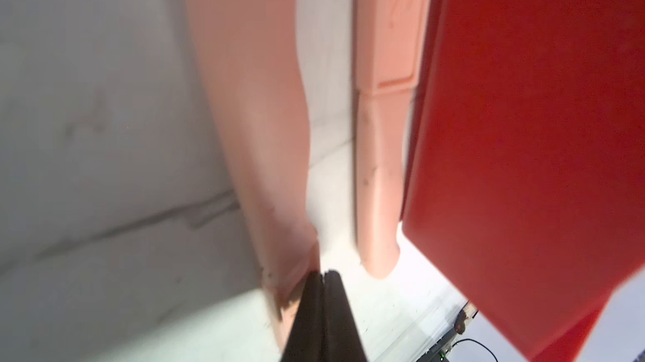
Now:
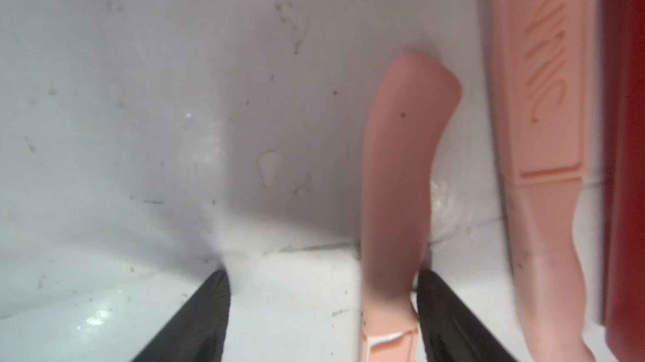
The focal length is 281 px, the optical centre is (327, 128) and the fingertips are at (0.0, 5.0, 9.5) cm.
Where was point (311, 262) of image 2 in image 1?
[118, 255]
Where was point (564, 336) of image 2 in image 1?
[388, 238]
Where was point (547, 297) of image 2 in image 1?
[382, 204]
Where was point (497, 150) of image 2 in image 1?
[355, 62]
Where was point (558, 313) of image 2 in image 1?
[386, 219]
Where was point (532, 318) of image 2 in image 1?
[368, 231]
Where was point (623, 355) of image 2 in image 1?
[415, 236]
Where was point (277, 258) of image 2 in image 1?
[36, 271]
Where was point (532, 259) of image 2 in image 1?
[376, 173]
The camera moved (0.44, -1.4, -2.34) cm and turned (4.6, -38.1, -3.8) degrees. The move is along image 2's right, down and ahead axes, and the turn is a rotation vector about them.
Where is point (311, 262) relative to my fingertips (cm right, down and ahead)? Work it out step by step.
In image 1: (118, 255)
Lens distortion: small, but non-square pixels can throw off triangulation
Depth: about 9.3 cm
Right of the camera: about -0.5 cm
Down from the camera: about 4.1 cm
Offset = (right, down, depth) - fingertips = (-0.5, 4.1, 9.3) - (0.0, 5.0, 9.5) = (-0.5, -0.9, -0.2) cm
Between the fingers? yes
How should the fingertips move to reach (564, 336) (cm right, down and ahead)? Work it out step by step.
In image 1: (388, 238)
Lens distortion: small
Corrected for the turn = (388, 238) rotated by (-4.6, 38.1, 3.8) degrees = (662, 348)
Parallax in x = 662 - 564 = 98 px
Pixels from centre = 662 - 327 = 335 px
Depth = (focal length * move right - pixels from centre * move ahead) / parallax = (281 * 0.44 - 335 * (-2.34)) / 98 = (123.64 - (-783.9)) / 98 = 907.54 / 98 = 9.3 cm
Right of the camera: about 7.8 cm
Down from the camera: about 6.4 cm
Offset = (right, down, depth) - fingertips = (7.8, 6.4, 9.3) - (0.0, 5.0, 9.5) = (7.8, 1.4, -0.2) cm
Between the fingers? no
